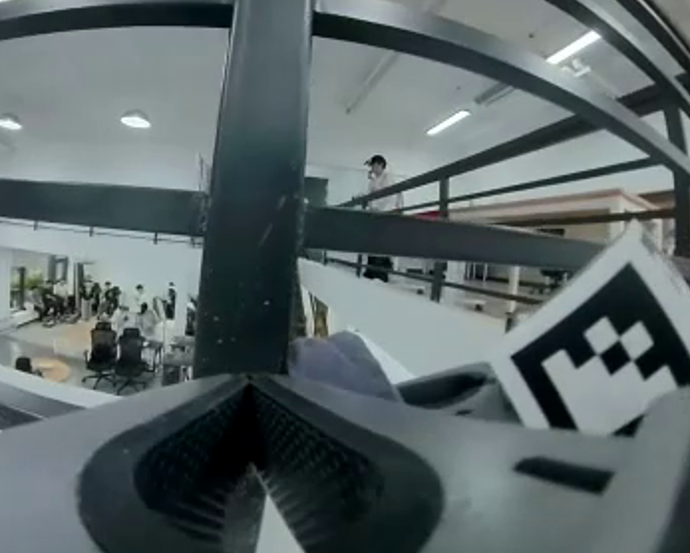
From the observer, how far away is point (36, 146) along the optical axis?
454.1cm

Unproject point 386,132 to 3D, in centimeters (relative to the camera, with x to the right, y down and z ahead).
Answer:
(120.0, -358.0, 733.8)

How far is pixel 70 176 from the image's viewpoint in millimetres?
5011

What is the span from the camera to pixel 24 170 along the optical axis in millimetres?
4449

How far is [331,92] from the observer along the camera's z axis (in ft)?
19.821

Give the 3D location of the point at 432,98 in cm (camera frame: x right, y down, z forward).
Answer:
(208.1, -371.3, 604.4)

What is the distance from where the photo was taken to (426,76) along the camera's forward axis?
520.8 centimetres

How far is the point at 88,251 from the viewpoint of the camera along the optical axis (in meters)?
5.247

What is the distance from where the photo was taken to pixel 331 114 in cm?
675.6

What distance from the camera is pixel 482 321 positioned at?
1.714 metres

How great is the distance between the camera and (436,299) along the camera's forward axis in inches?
83.72
